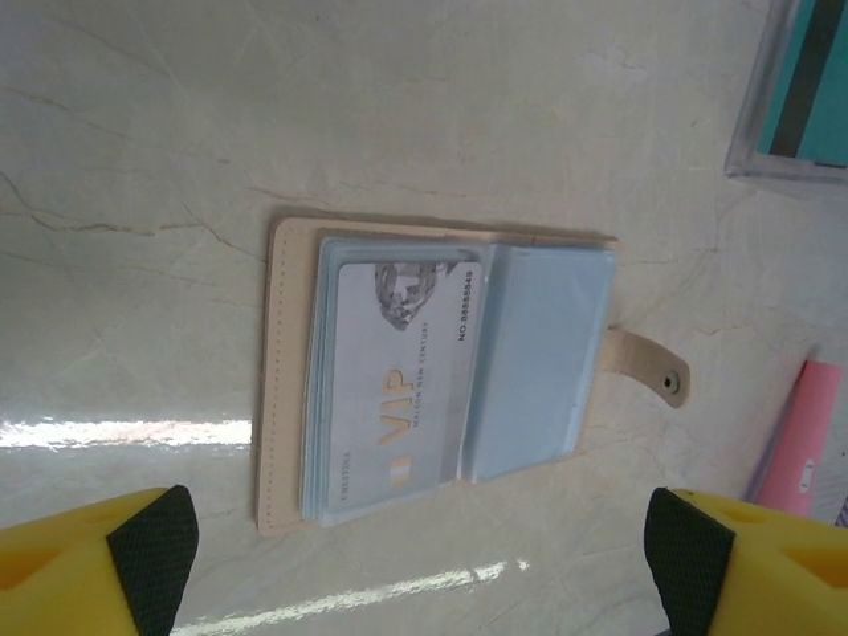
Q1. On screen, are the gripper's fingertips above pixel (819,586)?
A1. yes

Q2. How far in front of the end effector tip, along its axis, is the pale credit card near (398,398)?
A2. about 0.080m

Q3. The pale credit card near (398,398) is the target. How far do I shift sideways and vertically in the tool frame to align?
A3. left by 0.007m, then down by 0.030m

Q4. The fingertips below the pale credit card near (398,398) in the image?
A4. yes

